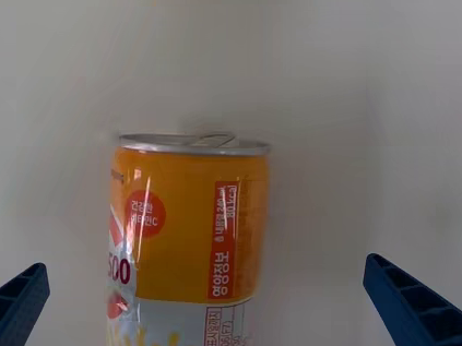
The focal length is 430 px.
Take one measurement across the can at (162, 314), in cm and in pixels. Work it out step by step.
True size ≈ 4.3 cm
Edges: (107, 312), (243, 317)
Size in pixels = √((243 − 107)² + (317 − 312)²) = 136 px
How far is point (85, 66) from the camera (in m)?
0.17
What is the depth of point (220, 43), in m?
0.17
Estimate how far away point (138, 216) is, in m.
0.12
